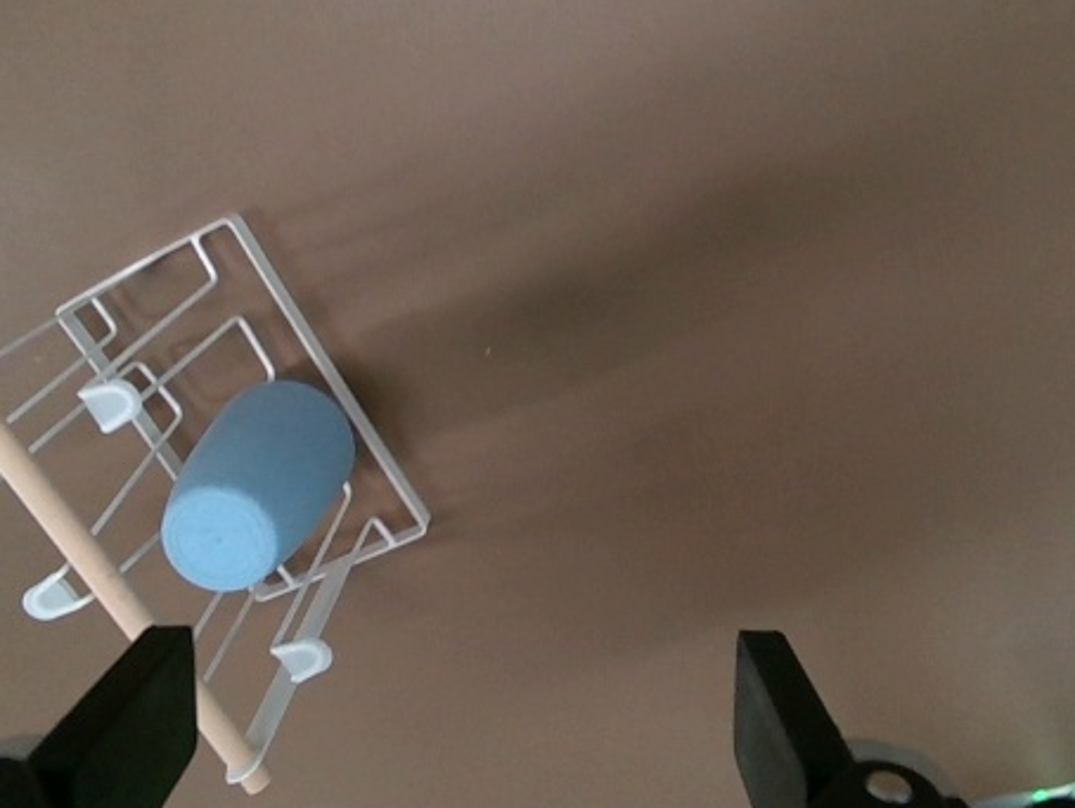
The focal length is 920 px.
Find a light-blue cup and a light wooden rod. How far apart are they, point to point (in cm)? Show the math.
Light-blue cup: at (254, 484), depth ≈ 43.1 cm
Light wooden rod: at (62, 520), depth ≈ 39.4 cm
Gap in the image plane ≈ 7.3 cm
Depth gap = 43.1 - 39.4 = 3.7 cm
Straight-line distance = √(gap in the image plane² + depth gap²) = √(7.3² + 3.7²) = 8.2 cm
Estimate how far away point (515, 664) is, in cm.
61.5
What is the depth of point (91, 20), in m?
0.48
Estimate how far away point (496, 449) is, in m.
0.56
